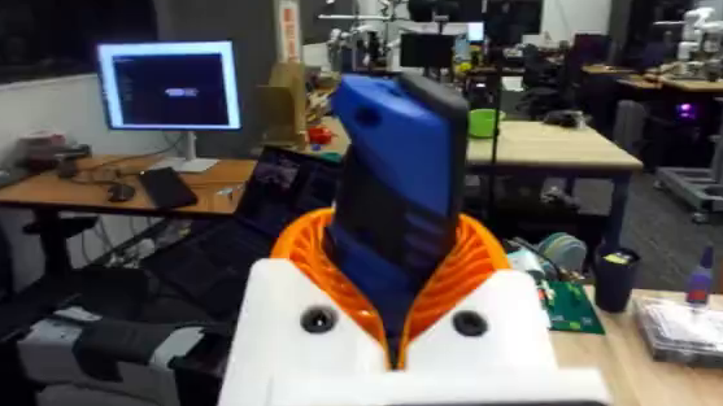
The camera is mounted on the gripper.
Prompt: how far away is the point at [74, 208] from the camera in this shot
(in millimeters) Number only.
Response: 1740

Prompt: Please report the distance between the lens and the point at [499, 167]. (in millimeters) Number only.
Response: 2117

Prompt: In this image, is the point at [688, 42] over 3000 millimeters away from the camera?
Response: yes

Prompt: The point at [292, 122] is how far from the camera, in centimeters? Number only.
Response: 237.6

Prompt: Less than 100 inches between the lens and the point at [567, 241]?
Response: yes

